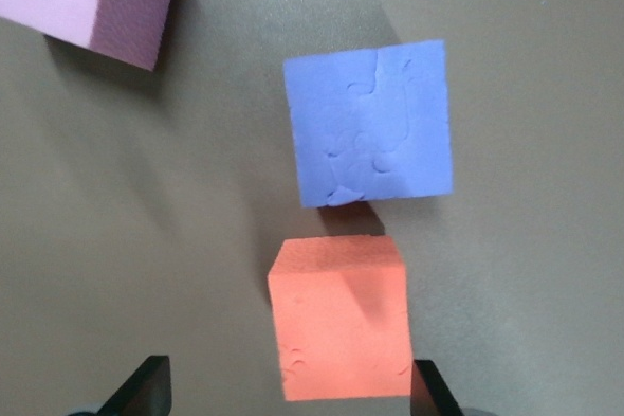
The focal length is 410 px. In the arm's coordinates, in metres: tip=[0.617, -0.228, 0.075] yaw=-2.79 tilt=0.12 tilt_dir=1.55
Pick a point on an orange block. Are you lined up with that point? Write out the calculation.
Orange block: pixel (336, 287)
Spot straight below the gripper: (296, 354)
Error right in the image ≈ 0.019 m
Error up in the image ≈ 0.031 m
Image right, in the arm's axes = (cos(yaw), sin(yaw)) = (cos(-2.79), sin(-2.79)) = (-0.939, -0.344)
Image up, in the arm's axes = (-sin(yaw), cos(yaw)) = (0.344, -0.939)
Move = error right × image right + error up × image up = 0.019 × (-0.939, -0.344) + 0.031 × (0.344, -0.939) = (-0.007, -0.036) m
Goal = tip + move = (0.617, -0.228) + (-0.007, -0.036) = (0.610, -0.264) m
Length of the move = √((-0.007)² + (-0.036)²) = 0.037 m
Lined up (within 0.02 m)? 0.037 ≥ 0.02, so no
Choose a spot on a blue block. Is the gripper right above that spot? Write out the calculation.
Blue block: pixel (369, 109)
Spot straight below the gripper: (296, 354)
Error right in the image ≈ 0.033 m
Error up in the image ≈ 0.105 m
Image right, in the arm's axes = (cos(yaw), sin(yaw)) = (cos(-2.79), sin(-2.79)) = (-0.939, -0.344)
Image up, in the arm's axes = (-sin(yaw), cos(yaw)) = (0.344, -0.939)
Move = error right × image right + error up × image up = 0.033 × (-0.939, -0.344) + 0.105 × (0.344, -0.939) = (0.005, -0.110) m
Goal = tip + move = (0.617, -0.228) + (0.005, -0.110) = (0.622, -0.338) m
Length of the move = √(0.005² + (-0.110)²) = 0.110 m
Lined up (within 0.02 m)? 0.110 ≥ 0.02, so no
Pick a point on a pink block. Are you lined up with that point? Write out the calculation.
Pink block: pixel (108, 10)
Spot straight below the gripper: (296, 354)
Error right in the image ≈ -0.071 m
Error up in the image ≈ 0.147 m
Image right, in the arm's axes = (cos(yaw), sin(yaw)) = (cos(-2.79), sin(-2.79)) = (-0.939, -0.344)
Image up, in the arm's axes = (-sin(yaw), cos(yaw)) = (0.344, -0.939)
Move = error right × image right + error up × image up = -0.071 × (-0.939, -0.344) + 0.147 × (0.344, -0.939) = (0.117, -0.114) m
Goal = tip + move = (0.617, -0.228) + (0.117, -0.114) = (0.734, -0.342) m
Length of the move = √(0.117² + (-0.114)²) = 0.163 m
Lined up (within 0.02 m)? 0.163 ≥ 0.02, so no
